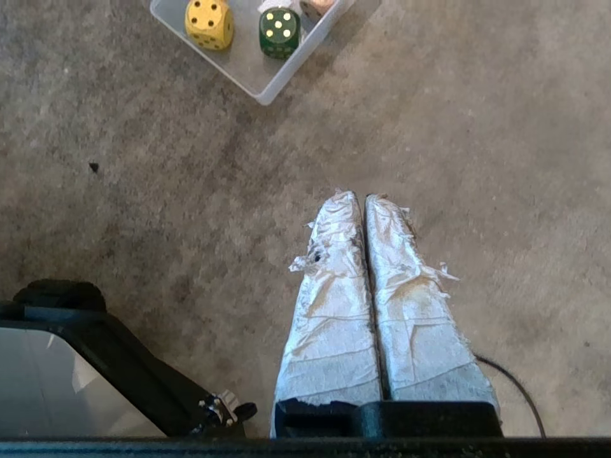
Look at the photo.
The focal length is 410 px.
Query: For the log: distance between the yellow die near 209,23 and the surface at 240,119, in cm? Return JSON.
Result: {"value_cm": 12.7}
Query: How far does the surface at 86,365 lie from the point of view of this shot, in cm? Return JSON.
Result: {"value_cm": 35.7}
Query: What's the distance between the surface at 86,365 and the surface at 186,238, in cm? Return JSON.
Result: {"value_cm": 25.2}
